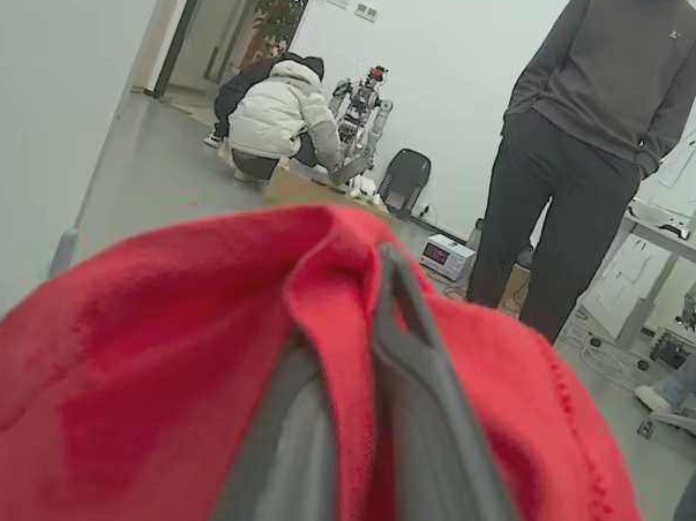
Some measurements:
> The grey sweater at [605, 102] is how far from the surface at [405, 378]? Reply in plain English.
I get 2.03 meters.
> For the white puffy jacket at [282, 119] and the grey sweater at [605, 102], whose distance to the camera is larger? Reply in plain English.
The white puffy jacket is the more distant one.
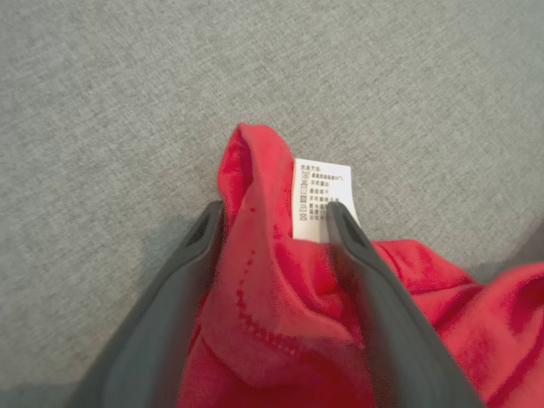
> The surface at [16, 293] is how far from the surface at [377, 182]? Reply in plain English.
I get 0.13 meters.
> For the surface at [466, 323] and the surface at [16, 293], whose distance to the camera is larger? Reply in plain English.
The surface at [466, 323] is the more distant one.
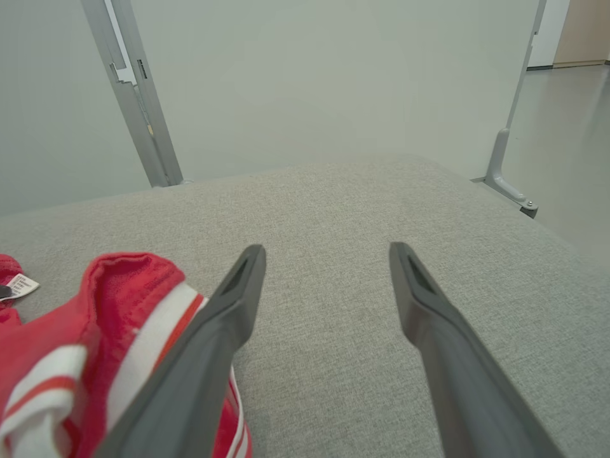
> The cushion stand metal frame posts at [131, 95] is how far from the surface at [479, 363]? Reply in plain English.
I get 0.76 meters.
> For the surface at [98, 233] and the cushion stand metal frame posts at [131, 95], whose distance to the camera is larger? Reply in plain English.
The cushion stand metal frame posts at [131, 95] is the more distant one.
